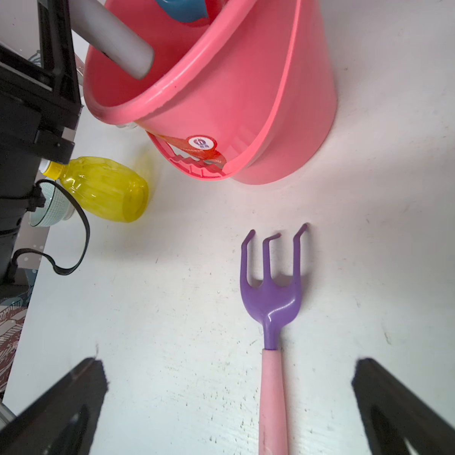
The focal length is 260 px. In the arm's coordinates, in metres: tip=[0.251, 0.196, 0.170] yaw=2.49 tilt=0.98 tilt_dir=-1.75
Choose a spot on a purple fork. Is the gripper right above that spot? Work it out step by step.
Purple fork: at (270, 291)
Where the gripper would land: (335, 349)
Gap right in the picture ≈ -0.049 m
Gap up in the picture ≈ 0.046 m
Picture right, in the arm's axes = (cos(yaw), sin(yaw)) = (cos(2.49), sin(2.49)) = (-0.795, 0.606)
Picture up, in the arm's axes = (-sin(yaw), cos(yaw)) = (-0.606, -0.795)
Move = gap right × picture right + gap up × picture up = -0.049 × (-0.795, 0.606) + 0.046 × (-0.606, -0.795) = (0.011, -0.066) m
New position = tip + move = (0.251, 0.196) + (0.011, -0.066) = (0.262, 0.130) m
Distance to move = √(0.011² + (-0.066)²) = 0.067 m
Lined up (within 0.02 m)? 0.067 ≥ 0.02, so no
